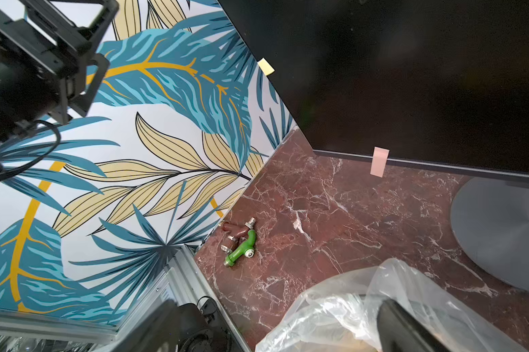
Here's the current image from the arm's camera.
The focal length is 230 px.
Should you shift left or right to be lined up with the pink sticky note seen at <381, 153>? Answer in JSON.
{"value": "right"}

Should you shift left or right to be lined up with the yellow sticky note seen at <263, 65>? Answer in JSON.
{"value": "left"}

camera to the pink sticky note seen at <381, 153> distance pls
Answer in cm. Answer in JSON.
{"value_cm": 33.2}

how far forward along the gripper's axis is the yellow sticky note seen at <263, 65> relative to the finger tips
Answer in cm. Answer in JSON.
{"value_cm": 24.9}

